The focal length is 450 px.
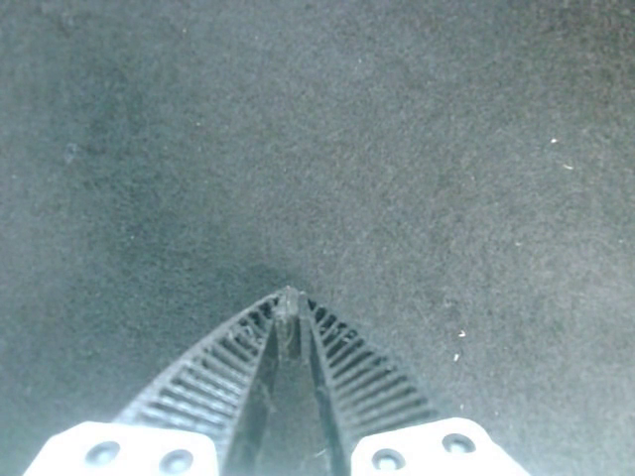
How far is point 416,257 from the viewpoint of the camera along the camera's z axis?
14.8cm

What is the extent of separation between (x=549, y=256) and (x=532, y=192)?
0.021 metres

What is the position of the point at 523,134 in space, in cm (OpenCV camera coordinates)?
(6.3, -3.5, 15.0)

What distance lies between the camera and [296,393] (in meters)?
0.144

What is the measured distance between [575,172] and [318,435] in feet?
0.391

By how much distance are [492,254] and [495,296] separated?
0.044ft

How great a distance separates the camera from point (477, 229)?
14.8 cm

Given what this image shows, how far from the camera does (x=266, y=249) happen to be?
0.151 meters

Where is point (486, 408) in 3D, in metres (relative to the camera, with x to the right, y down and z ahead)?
(0.048, 0.054, 0.143)

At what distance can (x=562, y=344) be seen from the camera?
0.471 ft

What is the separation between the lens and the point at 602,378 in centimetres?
14.3

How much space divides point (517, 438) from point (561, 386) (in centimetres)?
2.2

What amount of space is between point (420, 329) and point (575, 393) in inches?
2.07

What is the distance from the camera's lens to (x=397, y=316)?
0.479 ft

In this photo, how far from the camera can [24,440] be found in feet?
0.490

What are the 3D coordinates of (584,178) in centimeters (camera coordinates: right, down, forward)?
(8.2, -1.9, 14.7)

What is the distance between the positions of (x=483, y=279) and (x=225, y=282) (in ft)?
0.280

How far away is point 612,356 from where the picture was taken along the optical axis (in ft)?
0.469
